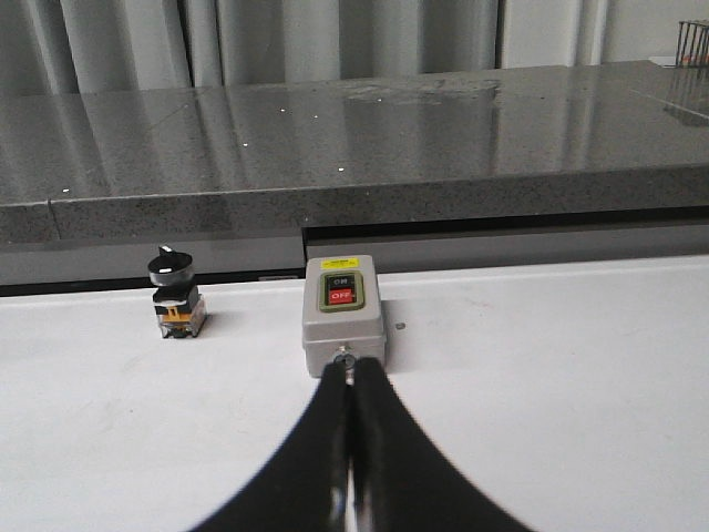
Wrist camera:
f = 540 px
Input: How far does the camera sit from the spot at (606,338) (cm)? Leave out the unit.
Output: 41.9
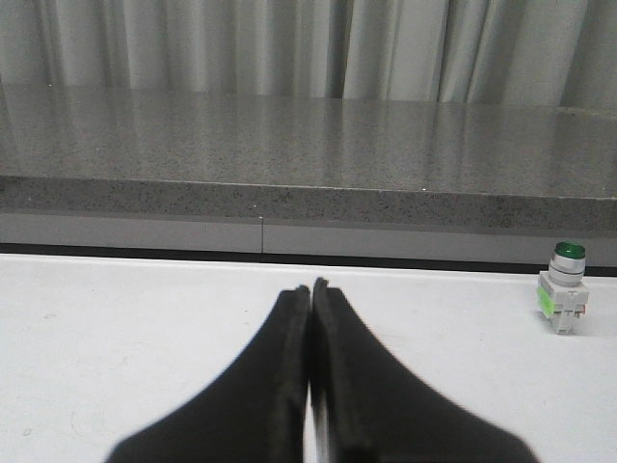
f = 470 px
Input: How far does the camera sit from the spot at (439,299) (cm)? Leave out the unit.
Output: 48.6
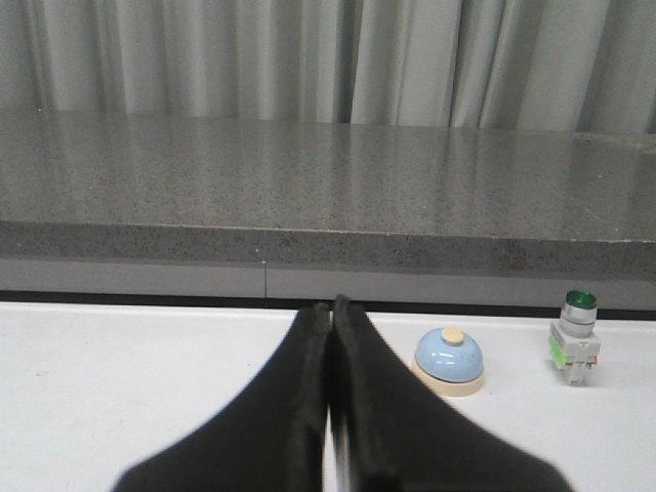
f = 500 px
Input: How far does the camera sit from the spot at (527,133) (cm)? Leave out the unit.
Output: 106.8
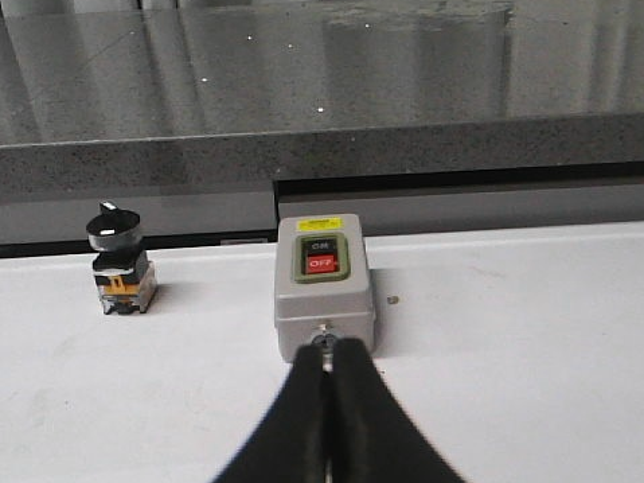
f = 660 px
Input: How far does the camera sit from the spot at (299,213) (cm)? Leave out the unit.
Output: 53.4
